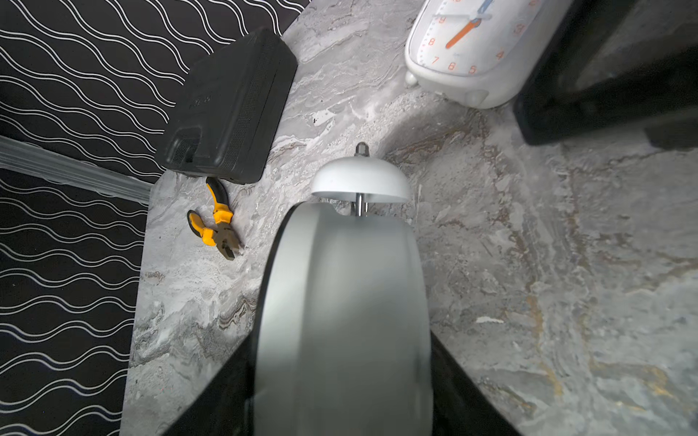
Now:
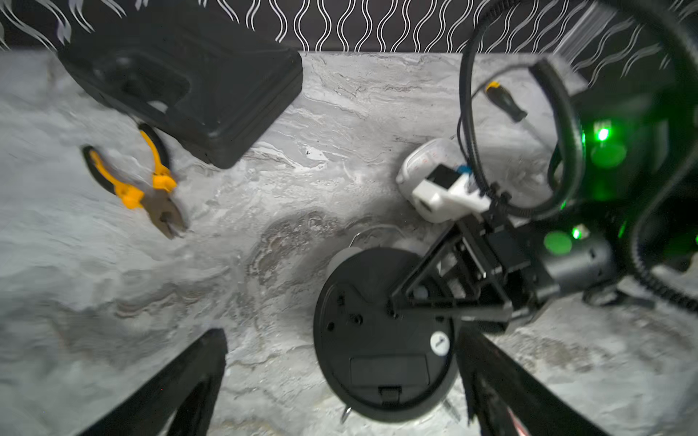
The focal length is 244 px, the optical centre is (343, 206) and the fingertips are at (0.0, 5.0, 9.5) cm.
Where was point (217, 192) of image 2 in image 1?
[256, 205]
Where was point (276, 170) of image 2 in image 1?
[292, 158]
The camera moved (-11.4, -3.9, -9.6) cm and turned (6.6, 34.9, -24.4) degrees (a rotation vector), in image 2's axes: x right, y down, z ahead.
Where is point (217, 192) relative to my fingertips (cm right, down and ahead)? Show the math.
Match in image 1: (256, 205)
Lens distortion: small
Without the rotation = (256, 205) rotated by (-6.6, -34.9, 24.4) degrees = (18, 139)
Parallax in x = 18 - 217 = -199 px
Pixels from centre = 18 - 343 = -325 px
Depth = (focal length × move right - pixels from centre × move ahead) / parallax = (244 × (-11.4) - (-325) × (-9.6)) / (-199) = (-2781.6 - 3120) / (-199) = -5901.6 / (-199) = 29.7 cm
Right of the camera = (x - centre x) × depth / focal length = (217 - 343) × 29.7 / 244 = -15.3 cm
Down from the camera = (y - centre y) × depth / focal length = (192 - 206) × 29.7 / 244 = -1.7 cm
Offset = (right, down, depth) - fingertips = (-15.3, -1.7, 29.7) - (0.0, 5.0, 9.5) = (-15.3, -6.7, 20.2) cm
Between the fingers? no
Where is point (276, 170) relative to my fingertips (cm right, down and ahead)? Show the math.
Match in image 1: (292, 158)
Lens distortion: small
Without the rotation = (292, 158) rotated by (-6.6, -34.9, 24.4) degrees = (128, 113)
Parallax in x = 128 - 276 = -148 px
Pixels from centre = 128 - 343 = -215 px
Depth = (focal length × move right - pixels from centre × move ahead) / parallax = (244 × (-11.4) - (-215) × (-9.6)) / (-148) = (-2781.6 - 2064) / (-148) = -4845.6 / (-148) = 32.7 cm
Right of the camera ≈ -9.0 cm
Down from the camera ≈ -4.5 cm
Offset = (right, down, depth) - fingertips = (-9.0, -4.5, 32.7) - (0.0, 5.0, 9.5) = (-9.0, -9.5, 23.2) cm
Between the fingers? no
